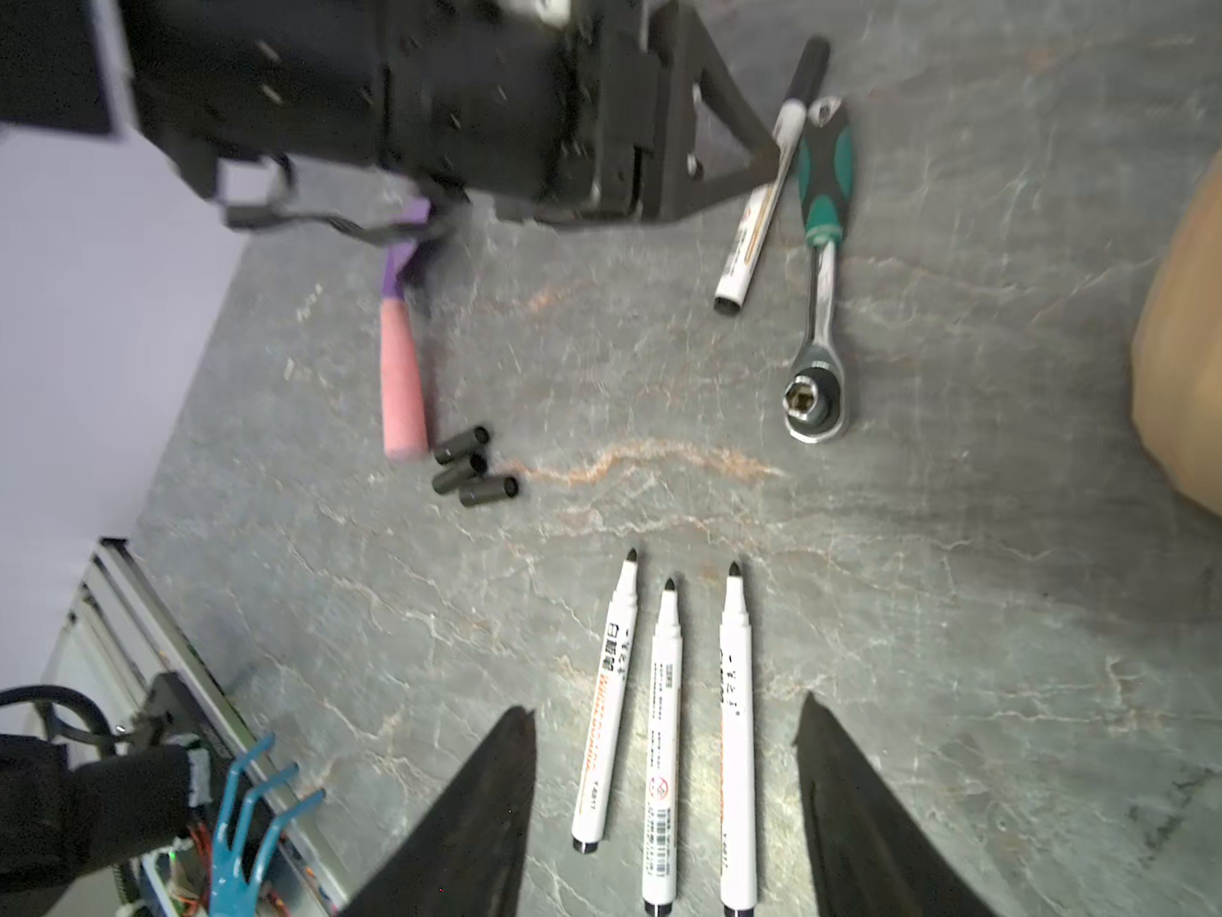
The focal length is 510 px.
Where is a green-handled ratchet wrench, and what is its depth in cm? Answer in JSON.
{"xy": [827, 157], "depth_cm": 23.8}
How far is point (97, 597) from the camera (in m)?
0.504
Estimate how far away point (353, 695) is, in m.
0.329
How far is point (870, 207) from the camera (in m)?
0.240
